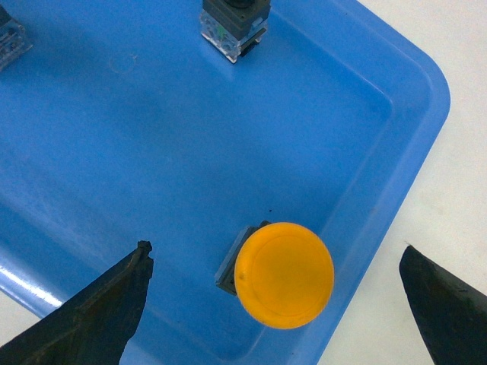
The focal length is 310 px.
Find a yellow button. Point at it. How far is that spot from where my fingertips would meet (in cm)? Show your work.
Where the fingertips would meet: at (275, 259), depth ≈ 10.1 cm
Yellow button: at (281, 275), depth ≈ 10.7 cm
Ahead = object depth − fingertip depth = 10.7 − 10.1 = 0.6 cm
Right of the fingertips ≈ 0.3 cm
Down from the fingertips ≈ 0.7 cm
Straight-line distance = √(ahead² + right² + down²) = √(0.6² + 0.3² + 0.7²) = 1.0 cm
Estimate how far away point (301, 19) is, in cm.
21.6
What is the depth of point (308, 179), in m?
0.20
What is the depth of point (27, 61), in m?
0.18
